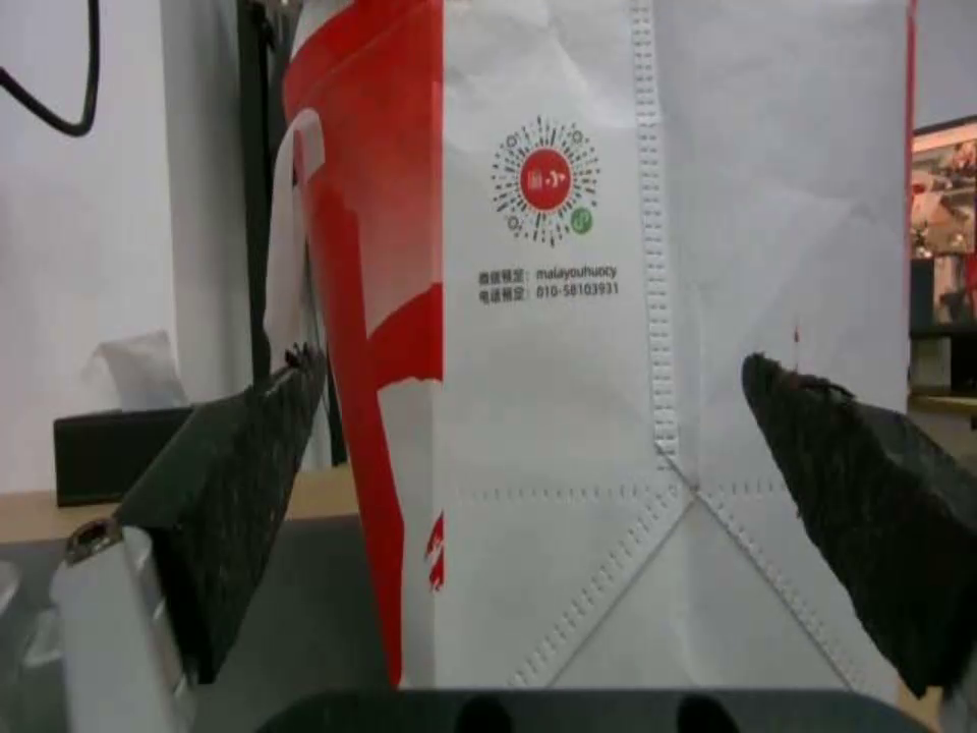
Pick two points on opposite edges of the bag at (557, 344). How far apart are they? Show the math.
Physical span: about 31.0 cm
Opposite edges: (270, 341), (906, 349)
Apparent span = sqrt((906 - 270)^2 + (349 - 341)^2) = 636 px
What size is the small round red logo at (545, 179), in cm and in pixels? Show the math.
Physical span: about 2.2 cm
Opposite edges: (520, 179), (571, 179)
Apparent span = 571 - 520 = 51 px
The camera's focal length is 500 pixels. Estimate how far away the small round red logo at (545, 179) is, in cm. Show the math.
Distance = focal length * physical span / apparent span = 500 * 2.2 / 51 = 21.6 cm
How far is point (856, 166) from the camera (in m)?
0.217
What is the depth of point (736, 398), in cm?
20.4
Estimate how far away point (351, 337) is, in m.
0.239
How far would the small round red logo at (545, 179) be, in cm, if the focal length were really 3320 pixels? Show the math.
Distance = focal length * physical span / apparent span = 3320 * 2.2 / 51 = 143.2 cm
